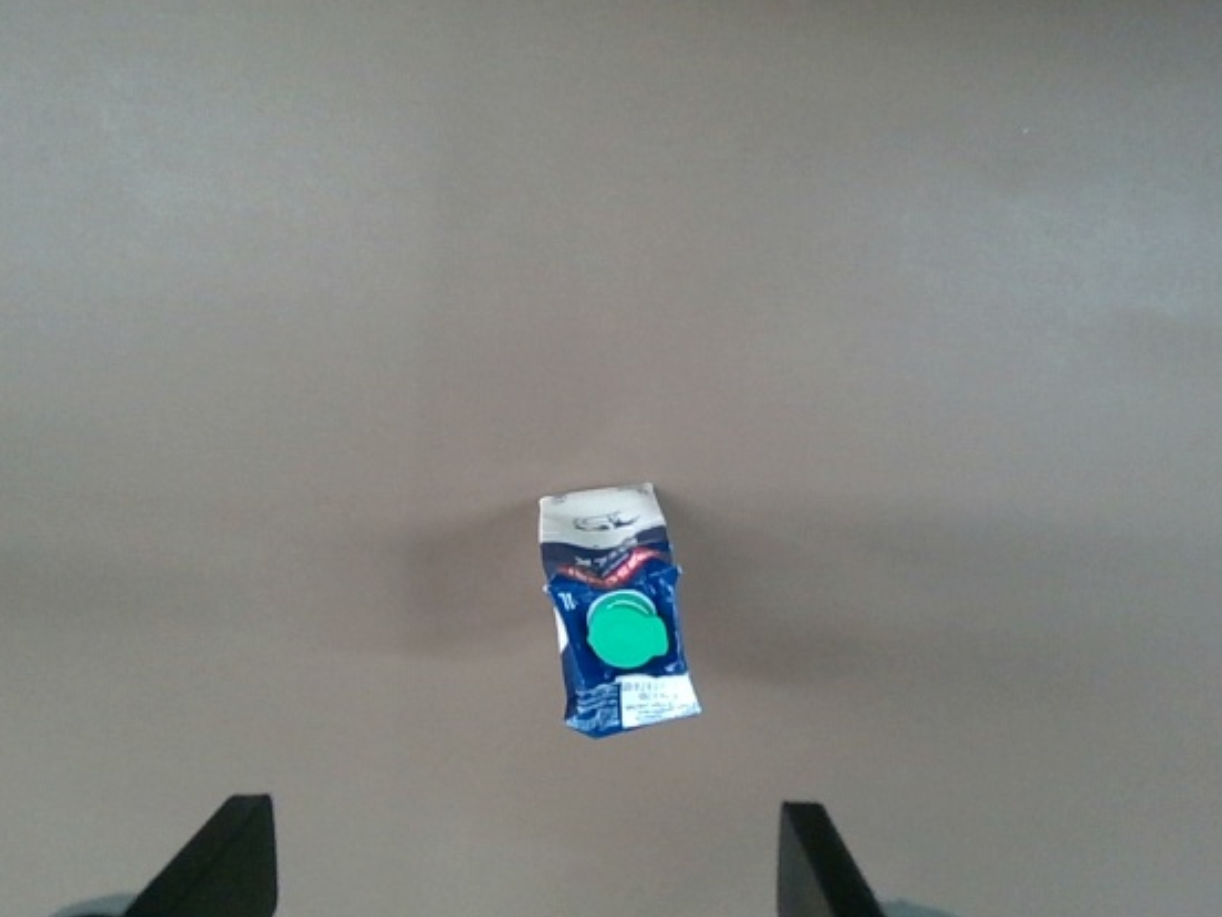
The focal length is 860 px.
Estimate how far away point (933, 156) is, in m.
0.519
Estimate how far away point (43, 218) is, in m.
0.514
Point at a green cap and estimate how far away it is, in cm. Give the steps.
Location: (627, 639)
Edge pixels: (587, 630), (665, 630)
Size in the image = 665 - 587 = 78 px
Physical size ≈ 3.4 cm
Distance = focal length × physical size / size in the image = 860 × 3.4 / 78 = 37.5 cm
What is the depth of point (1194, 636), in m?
0.595
